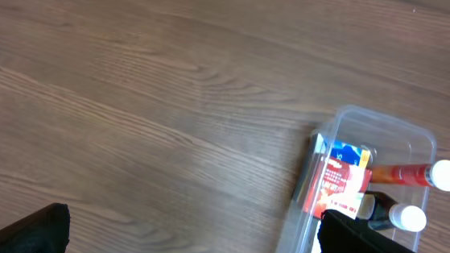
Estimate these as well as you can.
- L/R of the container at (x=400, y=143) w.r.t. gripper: right
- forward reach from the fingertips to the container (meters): 0.254
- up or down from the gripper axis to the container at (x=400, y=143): down
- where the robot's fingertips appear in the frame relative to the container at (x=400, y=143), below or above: below
